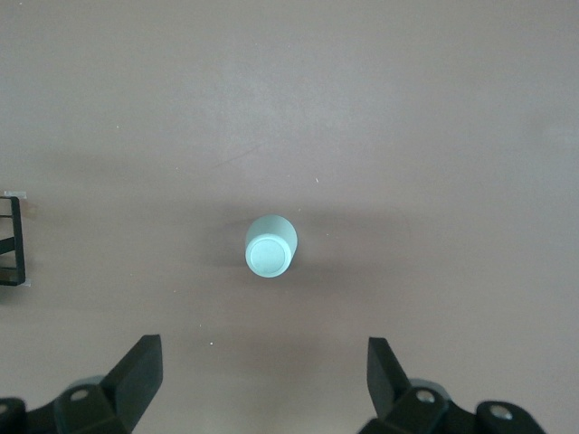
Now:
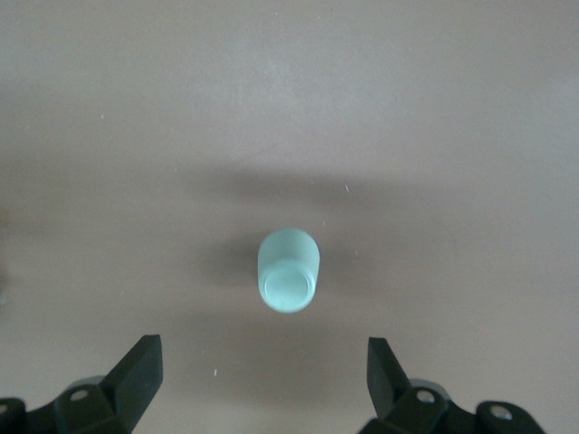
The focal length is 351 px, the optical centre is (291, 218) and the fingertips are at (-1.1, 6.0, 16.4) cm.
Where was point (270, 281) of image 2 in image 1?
[254, 251]
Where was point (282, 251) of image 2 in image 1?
[265, 229]
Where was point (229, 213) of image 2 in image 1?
[221, 204]
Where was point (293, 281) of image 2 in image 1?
[273, 251]
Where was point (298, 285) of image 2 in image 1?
[277, 254]
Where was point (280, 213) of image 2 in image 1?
[264, 203]
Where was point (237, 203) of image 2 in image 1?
[228, 196]
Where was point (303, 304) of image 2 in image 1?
[281, 270]
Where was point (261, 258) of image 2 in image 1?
[248, 236]
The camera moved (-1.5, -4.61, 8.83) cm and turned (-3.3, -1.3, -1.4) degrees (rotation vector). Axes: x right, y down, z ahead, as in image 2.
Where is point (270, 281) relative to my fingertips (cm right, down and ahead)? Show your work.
Match in image 1: (254, 251)
Lens distortion: small
Without the rotation = (254, 251) rotated by (3.3, 1.3, 1.4) degrees = (262, 230)
Parallax in y = 230 - 281 = -51 px
Pixels from centre = 230 - 218 = 12 px
Depth = (focal length * move down - pixels from centre * move ahead) / parallax = (351 * (-4.61) - 12 * 8.83) / (-51) = (-1618.11 - 105.96) / (-51) = -1724.07 / (-51) = 33.8 cm
Right of the camera = (x - centre x) * depth / focal length = (270 - 291) * 33.8 / 351 = -2.0 cm
Down from the camera = (y - centre y) * depth / focal length = (281 - 218) * 33.8 / 351 = 6.1 cm
Offset = (right, down, depth) - fingertips = (-2.0, 6.1, 33.8) - (-1.1, 6.0, 16.4) = (-0.9, 0.1, 17.4) cm
Between the fingers? no
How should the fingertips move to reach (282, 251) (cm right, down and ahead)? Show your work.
Match in image 1: (265, 229)
Lens distortion: small
Without the rotation = (265, 229) rotated by (3.3, 1.3, 1.4) degrees = (273, 208)
Parallax in y = 208 - 251 = -43 px
Pixels from centre = 208 - 218 = -10 px
Depth = (focal length * move down - pixels from centre * move ahead) / parallax = (351 * (-4.61) - (-10) * 8.83) / (-43) = (-1618.11 - (-88.3)) / (-43) = -1529.81 / (-43) = 35.6 cm
Right of the camera = (x - centre x) * depth / focal length = (282 - 291) * 35.6 / 351 = -0.9 cm
Down from the camera = (y - centre y) * depth / focal length = (251 - 218) * 35.6 / 351 = 3.3 cm
Offset = (right, down, depth) - fingertips = (-0.9, 3.3, 35.6) - (-1.1, 6.0, 16.4) = (0.2, -2.7, 19.2) cm
Between the fingers? no
